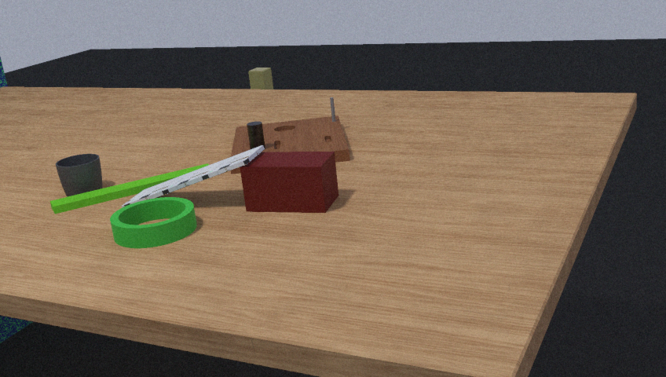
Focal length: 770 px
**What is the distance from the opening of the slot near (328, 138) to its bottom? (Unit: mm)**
5

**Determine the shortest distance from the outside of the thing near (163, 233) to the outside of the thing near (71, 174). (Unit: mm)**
144

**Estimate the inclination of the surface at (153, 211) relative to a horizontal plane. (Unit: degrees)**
90

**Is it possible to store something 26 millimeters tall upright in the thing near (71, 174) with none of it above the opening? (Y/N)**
Y

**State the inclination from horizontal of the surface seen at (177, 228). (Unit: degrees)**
90

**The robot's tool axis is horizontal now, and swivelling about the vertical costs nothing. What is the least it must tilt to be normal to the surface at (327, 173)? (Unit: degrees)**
0

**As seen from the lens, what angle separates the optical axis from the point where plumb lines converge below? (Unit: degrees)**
70

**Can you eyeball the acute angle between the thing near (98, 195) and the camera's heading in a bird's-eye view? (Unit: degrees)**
64

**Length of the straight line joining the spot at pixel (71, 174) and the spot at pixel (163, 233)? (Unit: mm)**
244

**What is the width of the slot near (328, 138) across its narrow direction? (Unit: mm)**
9

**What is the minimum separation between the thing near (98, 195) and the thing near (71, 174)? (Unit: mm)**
13

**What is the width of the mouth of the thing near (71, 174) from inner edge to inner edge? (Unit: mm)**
54

